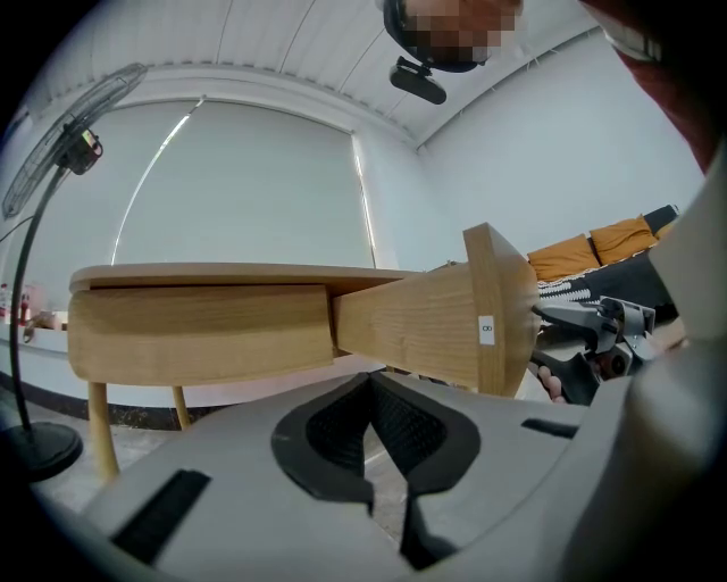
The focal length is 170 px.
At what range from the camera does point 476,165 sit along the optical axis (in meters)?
1.540

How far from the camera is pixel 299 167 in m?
1.179

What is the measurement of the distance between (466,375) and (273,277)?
0.212m

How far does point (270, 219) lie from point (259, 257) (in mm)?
272

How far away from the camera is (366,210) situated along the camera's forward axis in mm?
1464

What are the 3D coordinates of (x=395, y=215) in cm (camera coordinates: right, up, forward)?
(24.8, 61.3, 134.6)

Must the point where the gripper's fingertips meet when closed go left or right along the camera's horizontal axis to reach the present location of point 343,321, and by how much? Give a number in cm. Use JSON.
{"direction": "left", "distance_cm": 4.0}

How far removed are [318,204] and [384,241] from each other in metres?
0.581

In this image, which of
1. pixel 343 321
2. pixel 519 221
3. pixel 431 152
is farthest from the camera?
pixel 431 152

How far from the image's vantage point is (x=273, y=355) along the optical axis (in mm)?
187

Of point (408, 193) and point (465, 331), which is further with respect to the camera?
point (408, 193)

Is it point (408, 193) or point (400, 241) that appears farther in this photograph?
point (408, 193)

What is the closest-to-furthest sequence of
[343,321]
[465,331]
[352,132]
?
[465,331] → [343,321] → [352,132]

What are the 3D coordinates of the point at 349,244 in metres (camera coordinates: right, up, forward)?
(-0.124, 0.335, 1.264)

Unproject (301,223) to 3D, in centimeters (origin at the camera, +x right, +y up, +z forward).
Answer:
(-43.6, 45.0, 108.7)

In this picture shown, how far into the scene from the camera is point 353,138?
169.2 centimetres

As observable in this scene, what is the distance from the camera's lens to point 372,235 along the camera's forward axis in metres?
1.407

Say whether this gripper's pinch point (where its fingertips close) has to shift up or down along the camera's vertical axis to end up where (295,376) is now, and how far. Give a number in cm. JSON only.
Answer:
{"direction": "down", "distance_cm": 31.7}

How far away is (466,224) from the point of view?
170.3cm

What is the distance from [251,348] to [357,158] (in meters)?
2.077

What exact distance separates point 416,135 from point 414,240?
6.558 ft

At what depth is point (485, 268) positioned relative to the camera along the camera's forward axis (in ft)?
0.268

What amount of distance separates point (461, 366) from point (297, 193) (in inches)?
54.58

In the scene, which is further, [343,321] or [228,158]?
[228,158]

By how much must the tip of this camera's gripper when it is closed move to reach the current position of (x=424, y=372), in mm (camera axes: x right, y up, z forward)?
(41, -16, 23)

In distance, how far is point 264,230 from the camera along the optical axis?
0.935 metres

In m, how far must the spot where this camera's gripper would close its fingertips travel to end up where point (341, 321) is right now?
0.149
